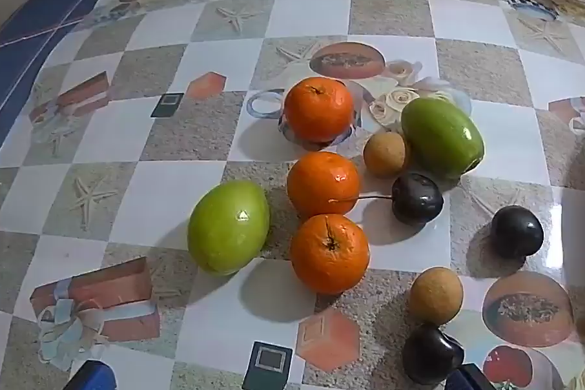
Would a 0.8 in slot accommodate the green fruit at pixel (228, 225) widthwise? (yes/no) No
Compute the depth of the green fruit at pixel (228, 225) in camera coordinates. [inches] Estimated at 7.0 in.
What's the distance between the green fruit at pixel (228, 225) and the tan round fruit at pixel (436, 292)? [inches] I'd say 3.8 in.
